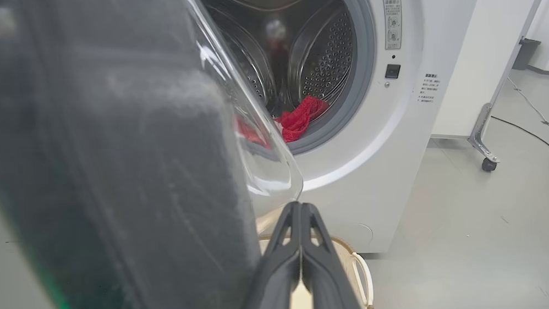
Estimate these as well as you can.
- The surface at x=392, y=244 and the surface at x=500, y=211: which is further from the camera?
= surface at x=500, y=211
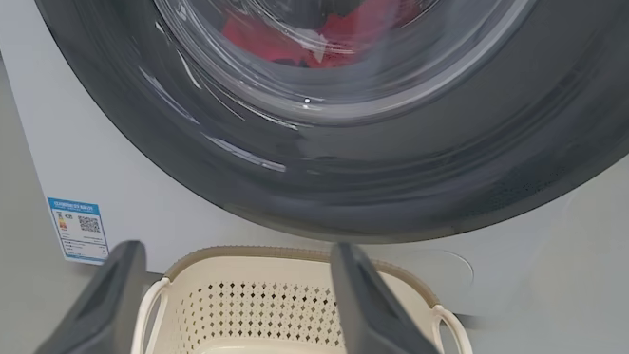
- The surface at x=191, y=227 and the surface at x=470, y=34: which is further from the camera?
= surface at x=191, y=227
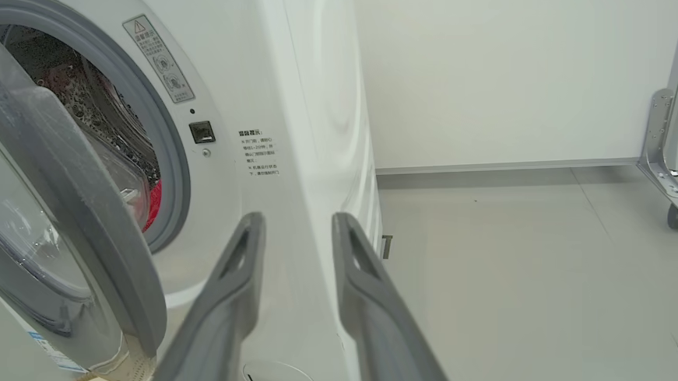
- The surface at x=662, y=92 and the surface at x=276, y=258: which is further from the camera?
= surface at x=662, y=92
